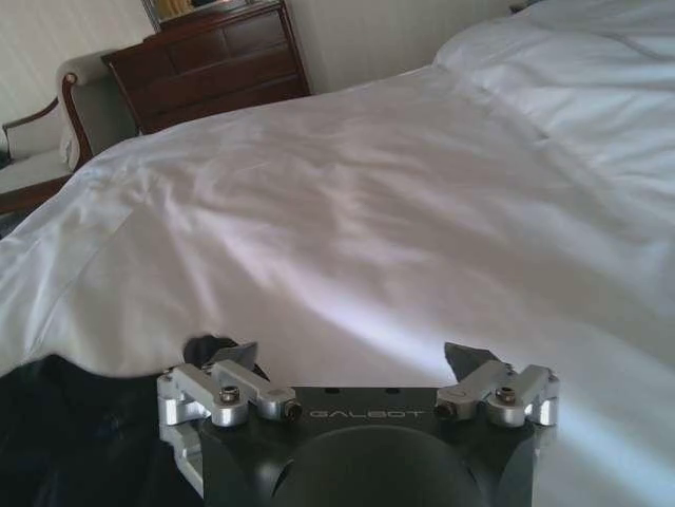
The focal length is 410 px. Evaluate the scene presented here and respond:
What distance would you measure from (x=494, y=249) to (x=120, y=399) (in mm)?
365

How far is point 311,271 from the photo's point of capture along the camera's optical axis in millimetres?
432

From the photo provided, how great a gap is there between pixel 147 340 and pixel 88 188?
736 millimetres

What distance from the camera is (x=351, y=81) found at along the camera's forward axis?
301.5 cm

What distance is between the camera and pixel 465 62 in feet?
3.225

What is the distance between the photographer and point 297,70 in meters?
2.552

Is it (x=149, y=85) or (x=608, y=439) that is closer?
(x=608, y=439)

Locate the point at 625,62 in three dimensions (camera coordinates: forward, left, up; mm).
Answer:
(555, -399, 262)

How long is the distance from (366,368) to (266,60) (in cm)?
257.2

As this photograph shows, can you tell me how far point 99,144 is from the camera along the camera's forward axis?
259.4cm

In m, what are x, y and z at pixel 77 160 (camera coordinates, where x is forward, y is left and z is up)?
(2.531, 1.570, 0.594)

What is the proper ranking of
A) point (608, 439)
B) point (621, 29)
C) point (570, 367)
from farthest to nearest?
1. point (621, 29)
2. point (570, 367)
3. point (608, 439)

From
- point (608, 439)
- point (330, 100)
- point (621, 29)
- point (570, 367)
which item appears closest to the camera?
point (608, 439)

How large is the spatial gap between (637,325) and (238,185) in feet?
1.889

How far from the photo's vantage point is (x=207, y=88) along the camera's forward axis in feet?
8.499

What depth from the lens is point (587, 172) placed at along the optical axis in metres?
0.482

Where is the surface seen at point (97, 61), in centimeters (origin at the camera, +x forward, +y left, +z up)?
(245.4, 140.3, 116.5)

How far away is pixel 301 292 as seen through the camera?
42.6 centimetres

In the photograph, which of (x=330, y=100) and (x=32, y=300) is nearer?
(x=32, y=300)

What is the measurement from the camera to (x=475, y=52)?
95.5 centimetres

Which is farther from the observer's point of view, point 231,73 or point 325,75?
point 325,75

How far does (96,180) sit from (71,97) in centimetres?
175.9

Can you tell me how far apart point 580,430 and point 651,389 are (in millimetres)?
49
